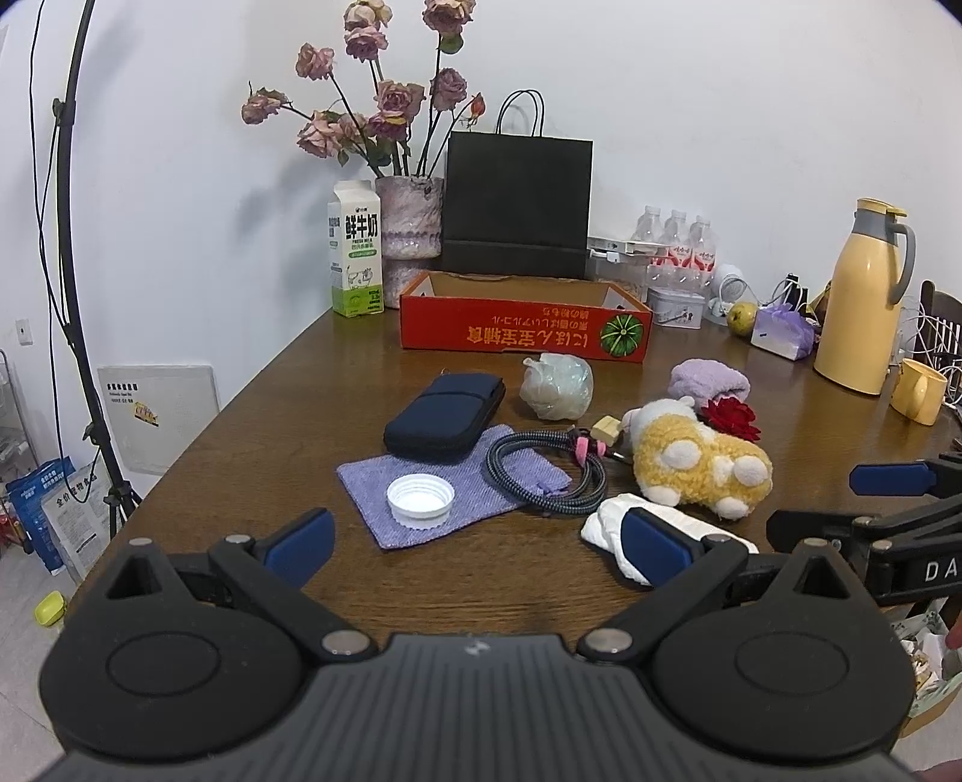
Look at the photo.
> Where is the yellow plush toy located with respect to the camera? Answer as x, y, z in mm, with axes x right, y down, z forward.
[134, 40, 266]
